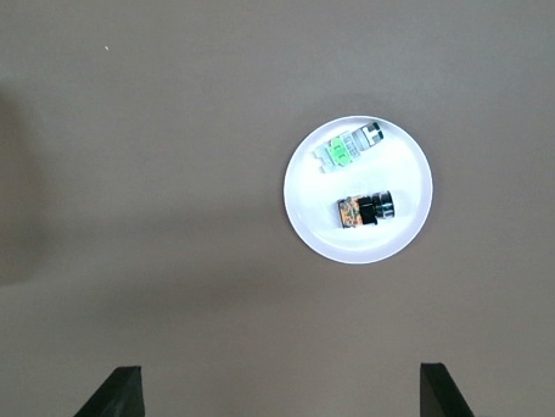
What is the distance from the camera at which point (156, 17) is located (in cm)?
57.6

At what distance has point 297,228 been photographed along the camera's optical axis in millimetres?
590

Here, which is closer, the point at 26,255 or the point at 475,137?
the point at 475,137

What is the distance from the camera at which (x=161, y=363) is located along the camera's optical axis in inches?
25.43

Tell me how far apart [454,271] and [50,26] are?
1.940 ft

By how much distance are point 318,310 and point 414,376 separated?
162 mm

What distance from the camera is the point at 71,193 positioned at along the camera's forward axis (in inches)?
24.24

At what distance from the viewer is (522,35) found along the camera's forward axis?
0.553m

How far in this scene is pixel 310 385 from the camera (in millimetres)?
640

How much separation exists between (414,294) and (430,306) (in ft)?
0.091

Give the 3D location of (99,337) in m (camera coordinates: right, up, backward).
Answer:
(-0.236, -0.171, -0.644)

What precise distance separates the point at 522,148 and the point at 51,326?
2.153ft

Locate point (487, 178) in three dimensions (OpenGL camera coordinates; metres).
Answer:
(0.269, 0.038, -0.583)

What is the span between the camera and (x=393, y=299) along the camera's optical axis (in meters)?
0.615

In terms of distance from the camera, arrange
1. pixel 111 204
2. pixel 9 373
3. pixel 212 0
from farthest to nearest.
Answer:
1. pixel 9 373
2. pixel 111 204
3. pixel 212 0

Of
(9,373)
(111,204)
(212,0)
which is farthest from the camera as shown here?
(9,373)

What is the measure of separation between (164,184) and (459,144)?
376mm

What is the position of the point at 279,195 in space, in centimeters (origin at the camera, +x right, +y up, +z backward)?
(0.3, 1.6, -60.2)

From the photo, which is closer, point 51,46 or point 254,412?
point 51,46

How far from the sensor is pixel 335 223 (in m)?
0.600

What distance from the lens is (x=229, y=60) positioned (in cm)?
57.9

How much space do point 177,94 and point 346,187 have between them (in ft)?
0.785

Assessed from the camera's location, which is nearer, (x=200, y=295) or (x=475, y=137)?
(x=475, y=137)
